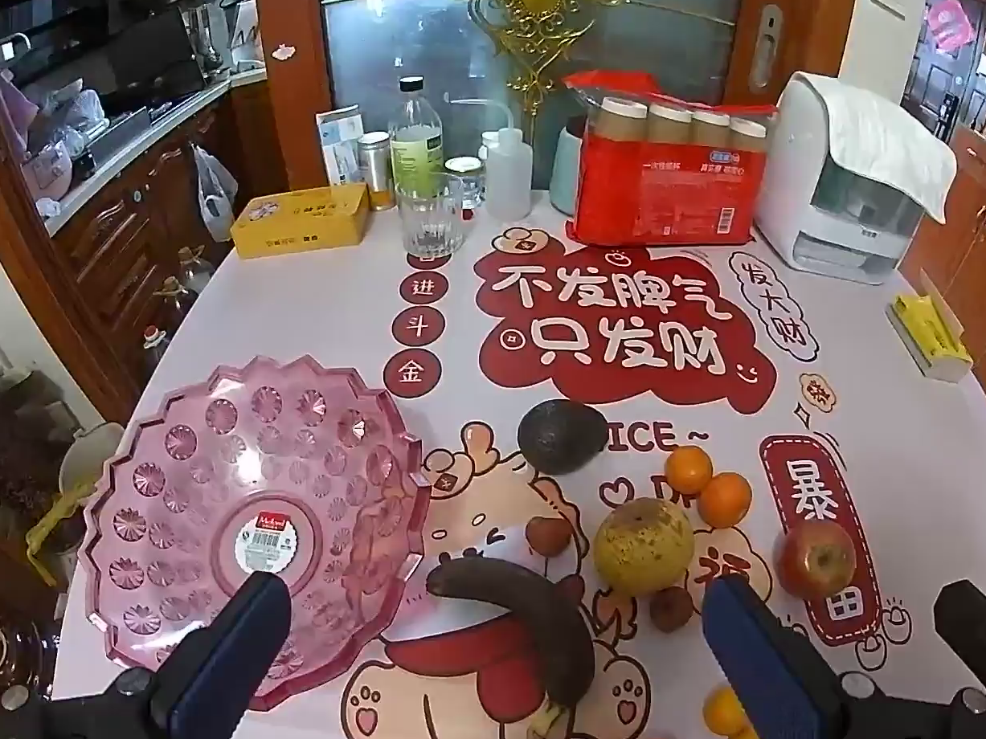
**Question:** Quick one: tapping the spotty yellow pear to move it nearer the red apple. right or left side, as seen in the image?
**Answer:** left

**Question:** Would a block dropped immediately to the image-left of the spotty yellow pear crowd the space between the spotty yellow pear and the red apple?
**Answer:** no

